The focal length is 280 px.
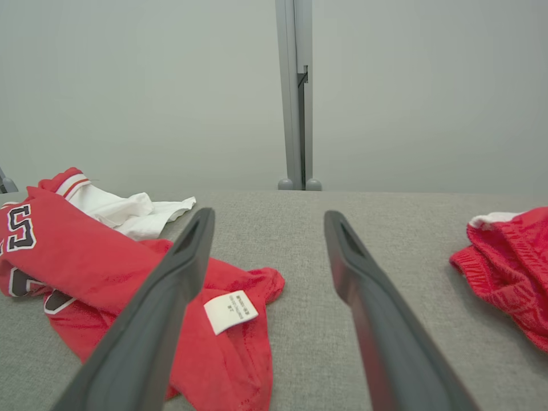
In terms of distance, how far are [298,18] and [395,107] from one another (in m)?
0.262

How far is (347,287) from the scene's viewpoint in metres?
0.083

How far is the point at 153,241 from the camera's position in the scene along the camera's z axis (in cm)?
26.7

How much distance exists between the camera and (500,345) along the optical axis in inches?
7.11

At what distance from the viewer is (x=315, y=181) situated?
27.17 inches

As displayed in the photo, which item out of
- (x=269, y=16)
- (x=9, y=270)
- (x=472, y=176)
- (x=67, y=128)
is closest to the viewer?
(x=9, y=270)

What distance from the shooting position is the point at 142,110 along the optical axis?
689mm

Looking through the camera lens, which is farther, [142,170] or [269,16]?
[142,170]

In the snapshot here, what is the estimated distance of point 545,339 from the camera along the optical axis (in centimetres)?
16.4

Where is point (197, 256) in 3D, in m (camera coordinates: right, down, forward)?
(-0.023, 0.015, 0.083)

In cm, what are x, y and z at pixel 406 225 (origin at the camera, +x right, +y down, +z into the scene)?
(14.5, 2.2, 30.5)

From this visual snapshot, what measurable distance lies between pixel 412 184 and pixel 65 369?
0.682 meters

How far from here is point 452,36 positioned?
1.616 feet

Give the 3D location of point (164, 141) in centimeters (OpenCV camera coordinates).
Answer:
(-28.6, -16.7, 72.4)

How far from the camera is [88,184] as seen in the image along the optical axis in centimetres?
35.7

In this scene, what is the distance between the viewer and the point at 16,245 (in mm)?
223

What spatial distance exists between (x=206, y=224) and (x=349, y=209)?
277 millimetres

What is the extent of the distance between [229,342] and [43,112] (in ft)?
2.988

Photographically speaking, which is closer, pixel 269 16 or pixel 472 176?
pixel 269 16

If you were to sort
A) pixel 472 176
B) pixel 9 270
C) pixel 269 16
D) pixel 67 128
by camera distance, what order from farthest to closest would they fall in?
pixel 67 128, pixel 472 176, pixel 269 16, pixel 9 270

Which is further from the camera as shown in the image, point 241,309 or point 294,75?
point 294,75

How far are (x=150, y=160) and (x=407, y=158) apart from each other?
0.656m

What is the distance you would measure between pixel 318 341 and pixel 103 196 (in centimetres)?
31.3
